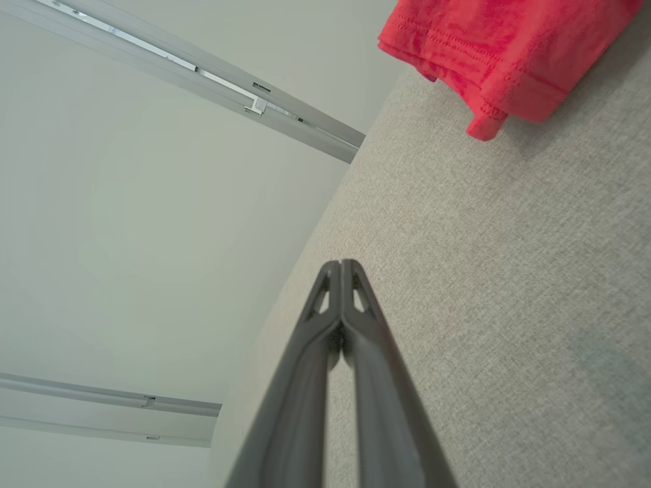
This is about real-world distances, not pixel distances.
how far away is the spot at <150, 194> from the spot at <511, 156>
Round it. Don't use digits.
Twenty-nine inches.

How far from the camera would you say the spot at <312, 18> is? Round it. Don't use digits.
Twenty-four inches.

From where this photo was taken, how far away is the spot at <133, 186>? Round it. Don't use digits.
Twenty-eight inches.

